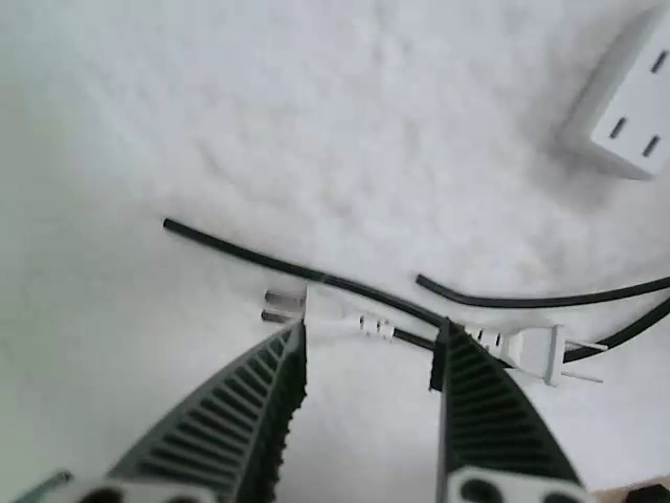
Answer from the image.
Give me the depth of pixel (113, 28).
17.9 centimetres.
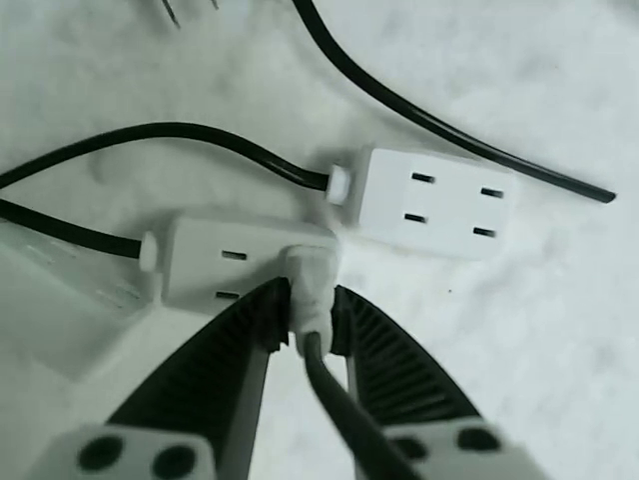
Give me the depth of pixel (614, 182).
14.3 centimetres.
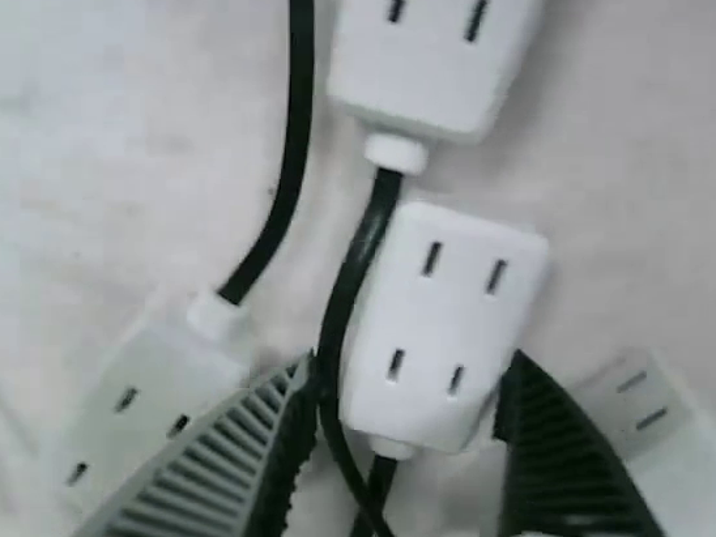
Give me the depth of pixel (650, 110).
11.1 centimetres.
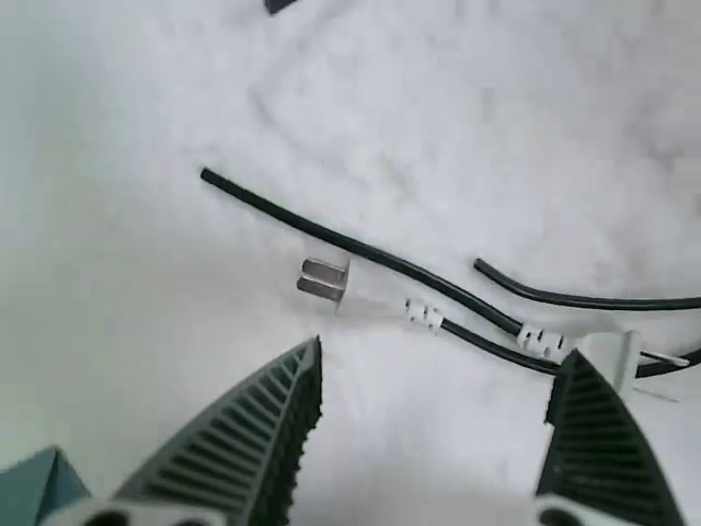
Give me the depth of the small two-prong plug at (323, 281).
17.2 centimetres.
